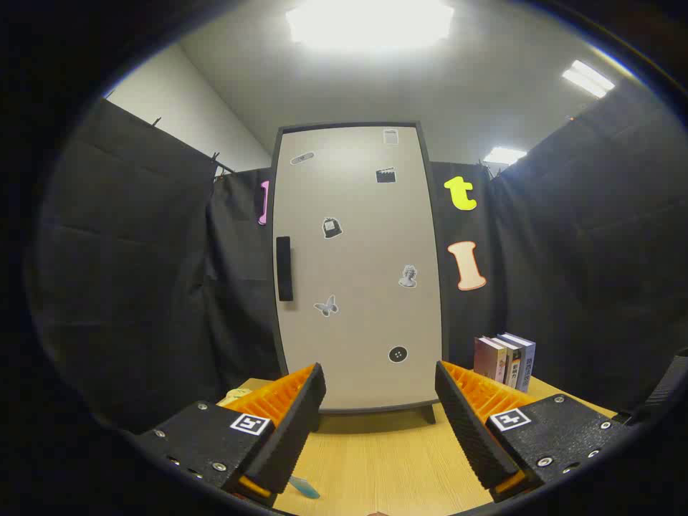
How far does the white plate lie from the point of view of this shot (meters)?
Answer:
not visible
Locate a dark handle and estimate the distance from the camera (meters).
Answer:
(x=284, y=268), 0.435 meters
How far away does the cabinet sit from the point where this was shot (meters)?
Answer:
0.444
